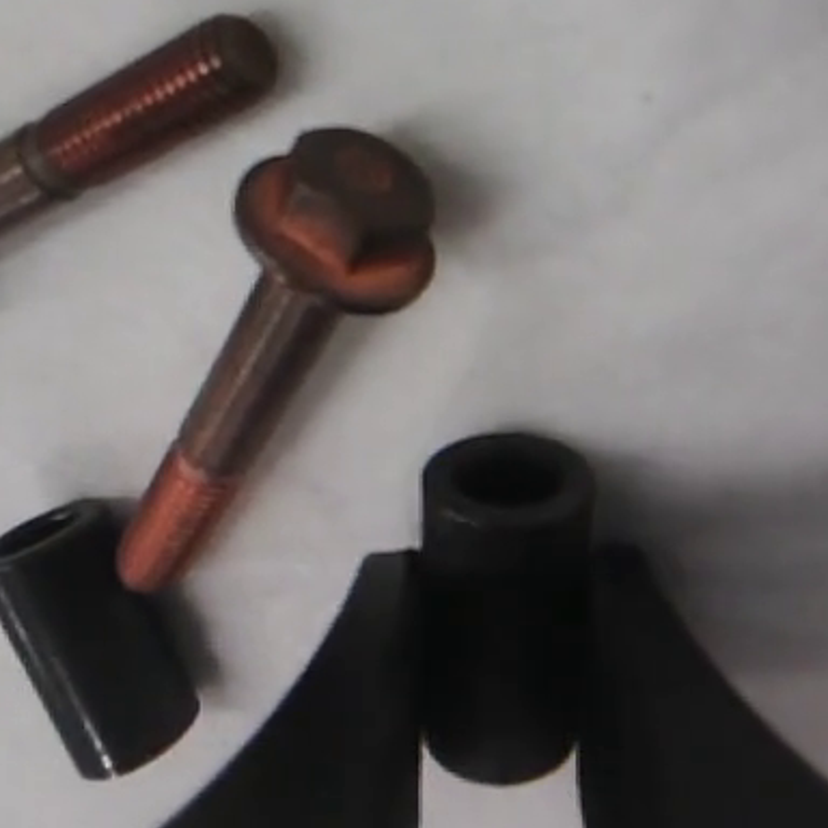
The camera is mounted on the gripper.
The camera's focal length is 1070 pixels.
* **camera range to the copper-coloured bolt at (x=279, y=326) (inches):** 4.0
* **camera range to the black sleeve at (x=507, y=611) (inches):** 4.0
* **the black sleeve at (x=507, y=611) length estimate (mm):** 35
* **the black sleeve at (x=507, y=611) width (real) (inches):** 0.6
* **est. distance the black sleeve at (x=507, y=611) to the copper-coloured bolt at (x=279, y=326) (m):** 0.034
